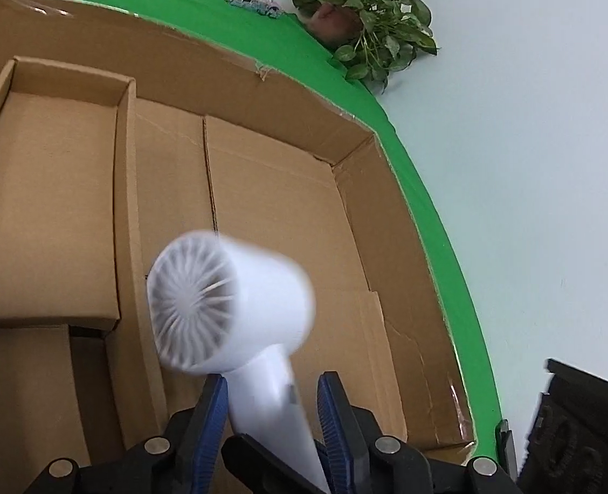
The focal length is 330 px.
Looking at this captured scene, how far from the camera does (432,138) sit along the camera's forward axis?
0.755 metres

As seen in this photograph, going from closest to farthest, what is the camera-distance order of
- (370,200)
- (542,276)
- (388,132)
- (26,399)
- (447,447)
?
(26,399) → (447,447) → (370,200) → (542,276) → (388,132)

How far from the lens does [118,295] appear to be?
0.395 feet

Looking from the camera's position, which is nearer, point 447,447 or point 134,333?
point 134,333

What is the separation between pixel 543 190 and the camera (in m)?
0.549

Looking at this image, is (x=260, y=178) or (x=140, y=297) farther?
(x=260, y=178)

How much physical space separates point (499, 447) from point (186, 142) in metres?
0.674

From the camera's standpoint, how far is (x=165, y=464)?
0.065m

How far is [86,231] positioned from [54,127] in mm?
66

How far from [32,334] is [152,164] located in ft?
0.526

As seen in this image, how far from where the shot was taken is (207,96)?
265mm

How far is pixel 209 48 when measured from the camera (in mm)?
224

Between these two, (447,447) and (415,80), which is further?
(415,80)

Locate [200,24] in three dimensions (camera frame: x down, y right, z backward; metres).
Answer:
(-0.359, -0.148, -0.418)

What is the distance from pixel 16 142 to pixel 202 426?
0.153m

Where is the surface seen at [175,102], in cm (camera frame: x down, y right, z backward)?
(-13.3, -10.9, -25.9)

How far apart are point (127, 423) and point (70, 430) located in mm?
31

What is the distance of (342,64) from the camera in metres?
0.770

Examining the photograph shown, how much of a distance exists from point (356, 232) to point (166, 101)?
0.757 ft

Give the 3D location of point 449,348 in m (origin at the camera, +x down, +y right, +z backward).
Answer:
(0.083, 0.129, -0.258)

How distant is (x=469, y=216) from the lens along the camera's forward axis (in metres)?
0.670

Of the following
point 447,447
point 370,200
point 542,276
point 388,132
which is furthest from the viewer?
point 388,132

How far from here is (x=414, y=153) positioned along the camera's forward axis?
31.08 inches
